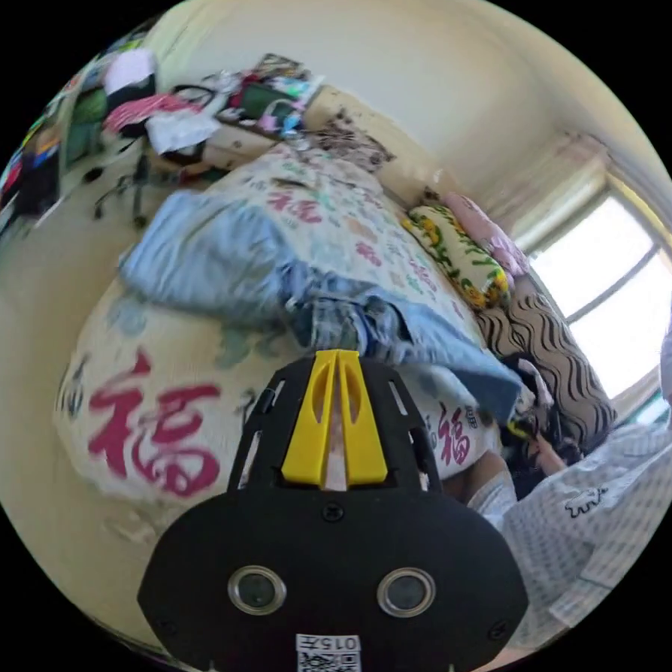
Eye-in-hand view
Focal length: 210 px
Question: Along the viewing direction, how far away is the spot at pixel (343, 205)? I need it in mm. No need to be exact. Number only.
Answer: 900

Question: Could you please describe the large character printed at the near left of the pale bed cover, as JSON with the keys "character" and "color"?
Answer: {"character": "福", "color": "dark pink-red"}

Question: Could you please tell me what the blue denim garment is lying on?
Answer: On the bed

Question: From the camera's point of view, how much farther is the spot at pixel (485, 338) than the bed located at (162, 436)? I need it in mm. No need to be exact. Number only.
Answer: 984

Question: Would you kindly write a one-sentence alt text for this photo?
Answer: A fisheye view from a gripper with yellow fingers shows a cluttered bedroom with denim clothing spread out in front of a bright window.

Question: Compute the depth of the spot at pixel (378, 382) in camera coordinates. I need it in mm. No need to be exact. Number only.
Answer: 95

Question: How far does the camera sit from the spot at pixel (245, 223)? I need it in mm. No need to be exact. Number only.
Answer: 338

